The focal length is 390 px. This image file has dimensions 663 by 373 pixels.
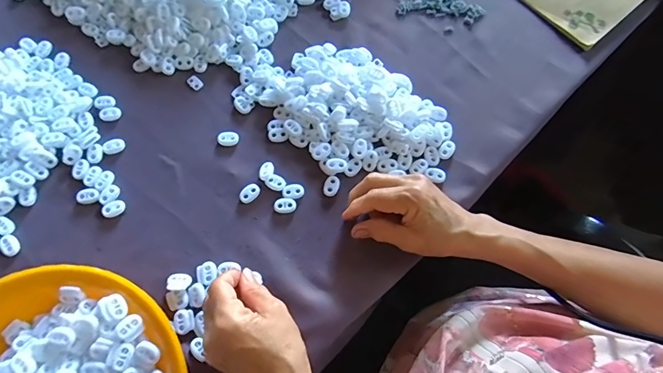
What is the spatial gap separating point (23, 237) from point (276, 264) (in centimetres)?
26.0

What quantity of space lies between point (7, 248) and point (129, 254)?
0.12m

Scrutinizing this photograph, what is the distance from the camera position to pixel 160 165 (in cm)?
42.4

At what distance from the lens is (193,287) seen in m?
0.38

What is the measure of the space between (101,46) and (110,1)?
6.0 centimetres

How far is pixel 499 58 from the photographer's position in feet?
1.58

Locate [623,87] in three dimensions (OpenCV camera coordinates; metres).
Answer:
(0.445, -0.151, 0.595)

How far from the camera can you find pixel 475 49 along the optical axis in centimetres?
47.9

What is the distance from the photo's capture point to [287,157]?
425mm

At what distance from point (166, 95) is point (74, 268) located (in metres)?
0.21

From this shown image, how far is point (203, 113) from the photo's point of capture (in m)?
0.45

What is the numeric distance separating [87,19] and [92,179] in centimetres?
21.6

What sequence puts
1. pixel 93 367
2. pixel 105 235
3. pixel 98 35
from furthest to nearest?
pixel 98 35
pixel 105 235
pixel 93 367

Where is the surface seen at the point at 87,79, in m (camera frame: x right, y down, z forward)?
(-0.287, -0.126, 0.457)

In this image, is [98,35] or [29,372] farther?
[98,35]

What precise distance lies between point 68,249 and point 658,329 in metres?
0.55

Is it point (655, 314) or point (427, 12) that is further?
point (427, 12)

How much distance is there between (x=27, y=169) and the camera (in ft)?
1.35

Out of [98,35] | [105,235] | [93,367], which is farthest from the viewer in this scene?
[98,35]

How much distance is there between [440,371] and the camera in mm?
329

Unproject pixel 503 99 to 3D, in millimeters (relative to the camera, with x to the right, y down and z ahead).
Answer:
(203, -103, 460)

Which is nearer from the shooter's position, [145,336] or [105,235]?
[145,336]

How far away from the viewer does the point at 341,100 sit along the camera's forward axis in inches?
17.20
